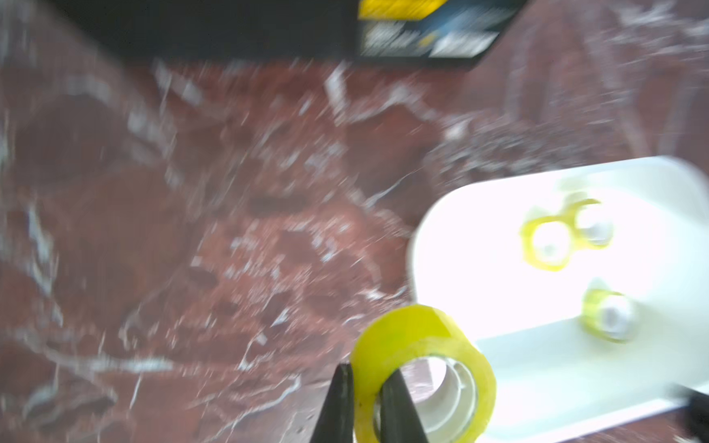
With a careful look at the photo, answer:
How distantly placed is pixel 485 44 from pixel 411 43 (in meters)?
0.065

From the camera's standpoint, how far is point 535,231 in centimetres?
23.9

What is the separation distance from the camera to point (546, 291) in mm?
249

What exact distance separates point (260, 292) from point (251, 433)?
0.334ft

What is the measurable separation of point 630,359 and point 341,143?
31.1cm

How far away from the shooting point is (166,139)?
0.238 metres

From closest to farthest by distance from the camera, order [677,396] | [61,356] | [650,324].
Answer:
[677,396] → [61,356] → [650,324]

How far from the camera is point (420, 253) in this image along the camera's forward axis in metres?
0.179

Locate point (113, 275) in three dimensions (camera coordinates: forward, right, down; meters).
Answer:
(0.224, -0.190, 0.040)

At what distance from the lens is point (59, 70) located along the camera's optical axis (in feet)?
0.777

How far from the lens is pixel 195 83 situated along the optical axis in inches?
9.64

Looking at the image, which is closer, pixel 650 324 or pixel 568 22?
pixel 650 324

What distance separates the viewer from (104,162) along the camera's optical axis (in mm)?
232

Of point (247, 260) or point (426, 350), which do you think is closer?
point (426, 350)

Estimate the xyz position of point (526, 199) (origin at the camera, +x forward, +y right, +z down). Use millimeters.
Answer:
(257, 167, -20)

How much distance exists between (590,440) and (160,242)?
0.412 metres

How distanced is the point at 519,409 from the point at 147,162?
13.61 inches

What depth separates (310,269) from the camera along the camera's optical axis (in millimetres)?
237

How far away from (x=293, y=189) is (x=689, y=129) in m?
0.433

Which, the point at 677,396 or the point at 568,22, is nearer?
the point at 677,396

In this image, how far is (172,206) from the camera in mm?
233

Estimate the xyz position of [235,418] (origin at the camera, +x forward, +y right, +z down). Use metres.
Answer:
(0.220, -0.094, 0.146)

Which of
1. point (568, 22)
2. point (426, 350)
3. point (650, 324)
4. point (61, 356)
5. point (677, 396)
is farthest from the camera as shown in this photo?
point (568, 22)
